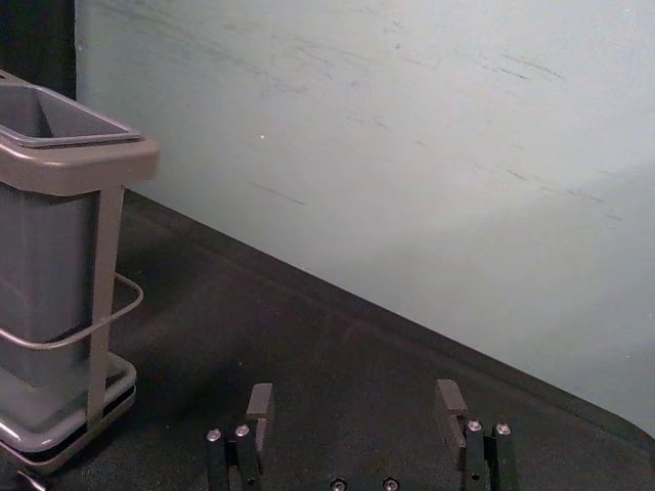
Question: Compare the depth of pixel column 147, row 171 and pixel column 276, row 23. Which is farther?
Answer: pixel column 276, row 23

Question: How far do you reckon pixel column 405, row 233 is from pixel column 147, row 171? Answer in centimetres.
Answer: roughly 58.6 centimetres

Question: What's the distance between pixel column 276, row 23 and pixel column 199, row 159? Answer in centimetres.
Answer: roughly 29.2 centimetres

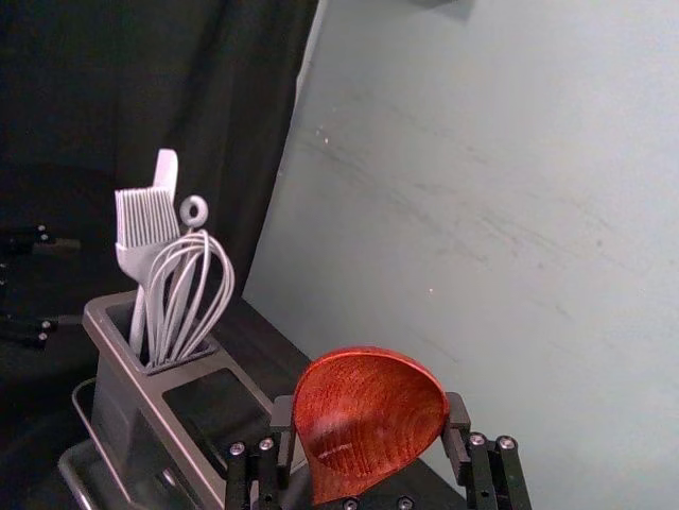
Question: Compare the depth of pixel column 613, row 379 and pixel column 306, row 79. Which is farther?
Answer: pixel column 306, row 79

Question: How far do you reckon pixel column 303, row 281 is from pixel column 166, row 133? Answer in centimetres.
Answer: roughly 41.0 centimetres

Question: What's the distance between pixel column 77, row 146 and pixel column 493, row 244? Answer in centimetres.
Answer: roughly 72.6 centimetres

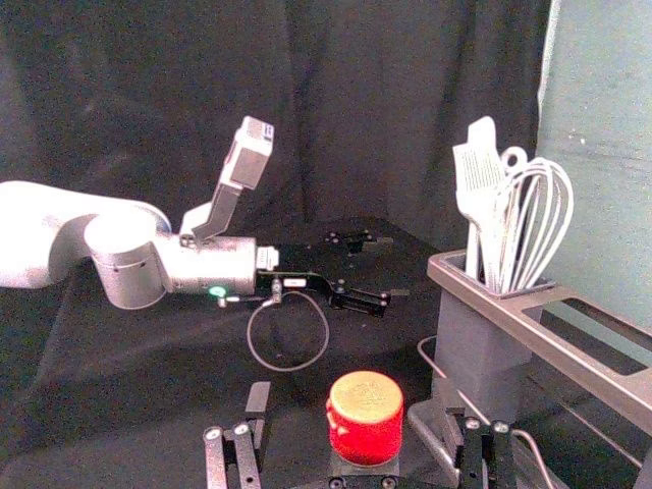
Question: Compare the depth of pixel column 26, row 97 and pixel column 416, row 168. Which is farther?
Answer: pixel column 416, row 168

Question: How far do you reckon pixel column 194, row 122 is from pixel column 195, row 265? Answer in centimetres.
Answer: roughly 45.5 centimetres

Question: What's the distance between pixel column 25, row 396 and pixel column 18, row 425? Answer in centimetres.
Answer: roughly 3.6 centimetres

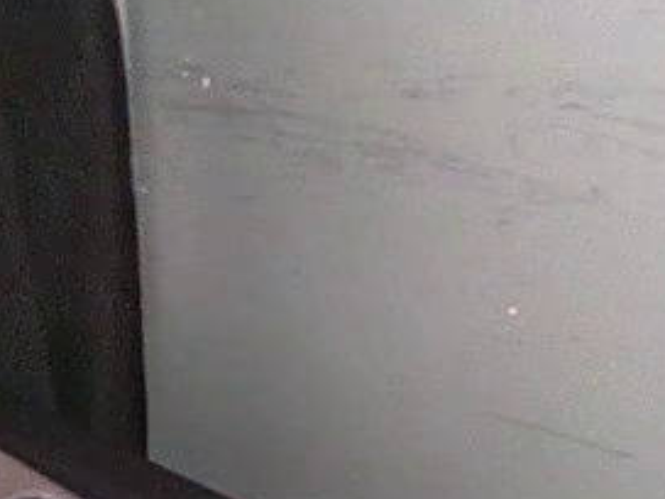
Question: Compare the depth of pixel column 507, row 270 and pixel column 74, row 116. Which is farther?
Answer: pixel column 74, row 116

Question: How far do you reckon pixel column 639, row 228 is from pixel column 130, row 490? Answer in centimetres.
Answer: roughly 39.0 centimetres

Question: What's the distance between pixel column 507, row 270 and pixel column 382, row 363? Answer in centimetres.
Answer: roughly 15.4 centimetres

